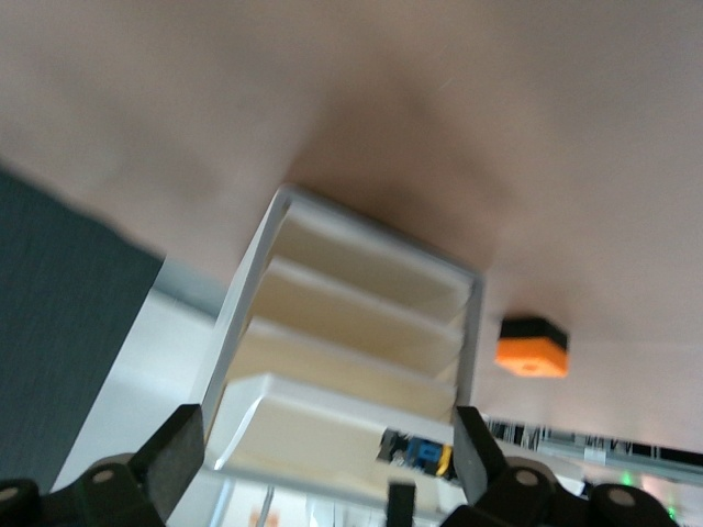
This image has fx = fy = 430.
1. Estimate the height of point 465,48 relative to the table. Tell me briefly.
It's 0.0 cm up.
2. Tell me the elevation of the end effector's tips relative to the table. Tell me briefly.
The drop is 24.4 cm.
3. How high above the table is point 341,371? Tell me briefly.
It's 17.1 cm up.
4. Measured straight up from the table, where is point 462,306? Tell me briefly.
Its height is 4.1 cm.
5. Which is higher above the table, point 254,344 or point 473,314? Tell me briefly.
Point 254,344 is higher.
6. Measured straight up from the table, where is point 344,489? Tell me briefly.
It's 27.9 cm up.
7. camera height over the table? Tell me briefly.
It's 25.2 cm up.
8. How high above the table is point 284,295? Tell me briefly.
It's 11.6 cm up.
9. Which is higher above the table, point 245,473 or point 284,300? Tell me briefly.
It's point 245,473.
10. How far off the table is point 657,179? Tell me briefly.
Its height is 0.0 cm.
